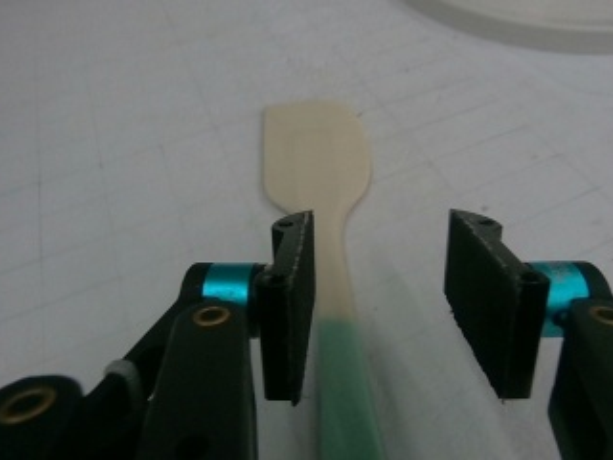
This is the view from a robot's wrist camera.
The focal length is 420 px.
### What is the distance between the camera and the spatula seen at (317, 161), in millimetres?
It's about 164 mm away.

### What is the distance between the camera and the surface at (276, 418), in millimetres?
It's about 108 mm away.

### What is the distance between the camera and the surface at (196, 420), in millimetres?
It's about 48 mm away.

